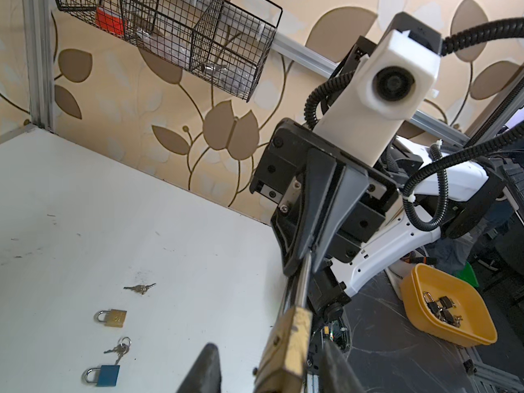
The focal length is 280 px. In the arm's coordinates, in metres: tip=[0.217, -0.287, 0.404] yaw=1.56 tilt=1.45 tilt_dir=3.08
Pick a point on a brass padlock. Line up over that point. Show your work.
Brass padlock: pixel (284, 339)
Spot straight below the gripper: (270, 360)
Offset right in the image ≈ 0.002 m
Offset up in the image ≈ 0.002 m
Image right, in the arm's axes = (cos(yaw), sin(yaw)) = (cos(1.56), sin(1.56)) = (0.011, 1.000)
Image up, in the arm's axes = (-sin(yaw), cos(yaw)) = (-1.000, 0.011)
Move = offset right · image right + offset up · image up = 0.002 · (0.011, 1.000) + 0.002 · (-1.000, 0.011) = (-0.002, 0.002) m
Goal = tip + move = (0.217, -0.287) + (-0.002, 0.002) = (0.215, -0.285) m
Distance to move = √((-0.002)² + 0.002²) = 0.003 m
Already lined up (within 0.02 m)? 0.003 < 0.02, so yes
